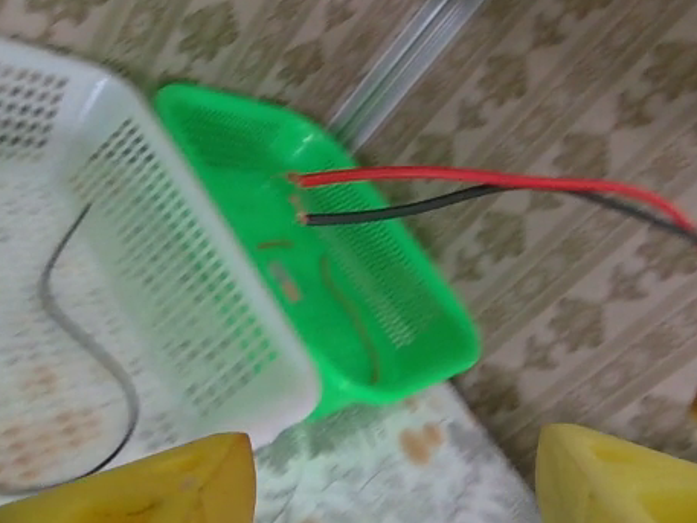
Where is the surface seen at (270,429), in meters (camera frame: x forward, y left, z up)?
(0.357, 0.045, -0.099)

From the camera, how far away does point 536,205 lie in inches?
27.85

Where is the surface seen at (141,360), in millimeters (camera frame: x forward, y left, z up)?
(460, 156, -74)

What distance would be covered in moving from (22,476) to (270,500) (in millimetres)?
173

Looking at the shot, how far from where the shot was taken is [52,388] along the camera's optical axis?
0.40 meters

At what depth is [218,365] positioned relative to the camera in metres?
0.44

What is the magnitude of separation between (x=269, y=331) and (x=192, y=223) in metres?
0.11

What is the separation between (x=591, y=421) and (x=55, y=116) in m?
0.64

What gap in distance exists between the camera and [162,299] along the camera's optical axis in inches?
18.60

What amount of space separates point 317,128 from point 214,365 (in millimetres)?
389

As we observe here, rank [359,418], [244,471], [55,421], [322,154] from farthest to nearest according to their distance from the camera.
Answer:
[322,154]
[359,418]
[55,421]
[244,471]

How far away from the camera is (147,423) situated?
1.403 ft

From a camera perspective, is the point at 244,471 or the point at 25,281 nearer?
the point at 244,471

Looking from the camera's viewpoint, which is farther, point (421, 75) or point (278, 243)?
point (421, 75)

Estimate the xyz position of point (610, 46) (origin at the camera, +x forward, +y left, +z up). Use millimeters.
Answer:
(645, -297, 244)

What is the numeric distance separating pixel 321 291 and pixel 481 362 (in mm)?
238

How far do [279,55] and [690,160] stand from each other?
1.513ft

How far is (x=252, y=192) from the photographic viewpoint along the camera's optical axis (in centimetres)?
72.6

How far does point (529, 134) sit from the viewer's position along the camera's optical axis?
705 mm

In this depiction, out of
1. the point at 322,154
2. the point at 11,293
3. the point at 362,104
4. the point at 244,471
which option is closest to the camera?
the point at 244,471

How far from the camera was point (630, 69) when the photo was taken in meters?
0.64

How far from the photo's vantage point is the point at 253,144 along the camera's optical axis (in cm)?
70.9

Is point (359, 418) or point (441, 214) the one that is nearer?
point (359, 418)
